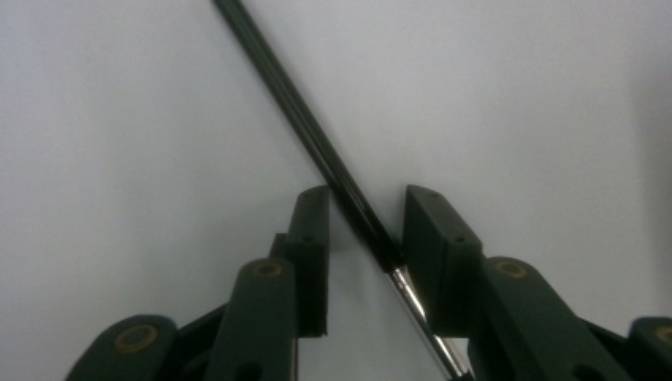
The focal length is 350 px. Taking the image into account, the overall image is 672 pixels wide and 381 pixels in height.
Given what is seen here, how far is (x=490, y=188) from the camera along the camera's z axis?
0.375ft

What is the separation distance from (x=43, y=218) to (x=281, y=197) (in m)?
0.08

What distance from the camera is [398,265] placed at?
0.11m

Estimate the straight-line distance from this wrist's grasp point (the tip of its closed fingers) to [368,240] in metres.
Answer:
0.01

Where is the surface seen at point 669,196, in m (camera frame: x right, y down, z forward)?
(0.112, 0.002, 0.115)

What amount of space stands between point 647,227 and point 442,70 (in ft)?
0.29

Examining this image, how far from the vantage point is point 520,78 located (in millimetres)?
111

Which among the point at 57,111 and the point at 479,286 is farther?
the point at 57,111

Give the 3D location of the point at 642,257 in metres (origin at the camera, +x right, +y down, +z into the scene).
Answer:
(0.105, 0.023, 0.117)

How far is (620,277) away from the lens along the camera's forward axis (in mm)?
117

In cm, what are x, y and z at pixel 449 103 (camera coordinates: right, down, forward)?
(3.7, -2.8, 11.2)

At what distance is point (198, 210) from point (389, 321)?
7.5cm

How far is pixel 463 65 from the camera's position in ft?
0.36

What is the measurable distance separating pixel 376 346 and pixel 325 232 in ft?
0.22

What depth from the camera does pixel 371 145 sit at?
0.11 meters

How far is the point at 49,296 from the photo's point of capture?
0.387 ft

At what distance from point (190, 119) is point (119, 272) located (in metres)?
0.06

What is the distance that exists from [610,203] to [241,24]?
0.441 feet

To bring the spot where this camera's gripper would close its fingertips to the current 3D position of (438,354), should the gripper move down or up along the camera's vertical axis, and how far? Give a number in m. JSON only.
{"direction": "down", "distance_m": 0.046}

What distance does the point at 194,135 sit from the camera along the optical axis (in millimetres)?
113

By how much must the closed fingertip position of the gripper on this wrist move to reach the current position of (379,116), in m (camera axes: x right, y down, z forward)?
(0.005, -0.030, 0.000)

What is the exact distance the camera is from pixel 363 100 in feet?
0.37

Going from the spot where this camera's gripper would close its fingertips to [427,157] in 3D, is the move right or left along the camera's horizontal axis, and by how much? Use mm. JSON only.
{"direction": "right", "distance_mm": 21}

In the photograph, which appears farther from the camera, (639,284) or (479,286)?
(639,284)
